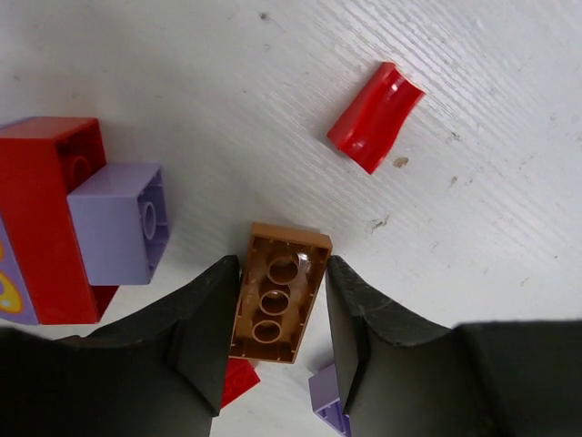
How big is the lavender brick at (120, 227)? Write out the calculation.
True size ≈ 4.3 cm
Edge pixels: (112, 163), (127, 284)
Apparent size = sqrt((127 - 112)^2 + (284 - 163)^2) = 122 px
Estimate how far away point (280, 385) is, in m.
0.187
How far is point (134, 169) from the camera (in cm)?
12.2
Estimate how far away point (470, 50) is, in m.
0.122
